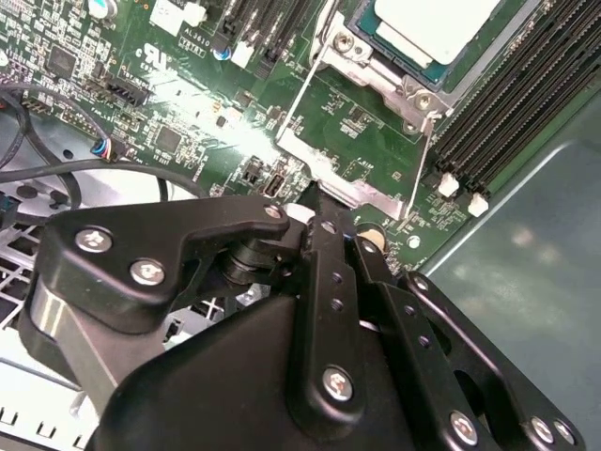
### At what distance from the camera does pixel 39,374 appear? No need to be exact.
17 centimeters

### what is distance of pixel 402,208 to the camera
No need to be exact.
21 centimeters

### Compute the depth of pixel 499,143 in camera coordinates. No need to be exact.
18 centimeters

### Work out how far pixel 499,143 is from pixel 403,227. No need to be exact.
7 centimeters

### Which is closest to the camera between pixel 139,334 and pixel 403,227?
pixel 139,334

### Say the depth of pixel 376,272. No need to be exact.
11 centimeters

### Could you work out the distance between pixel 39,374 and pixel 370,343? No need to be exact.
16 centimeters

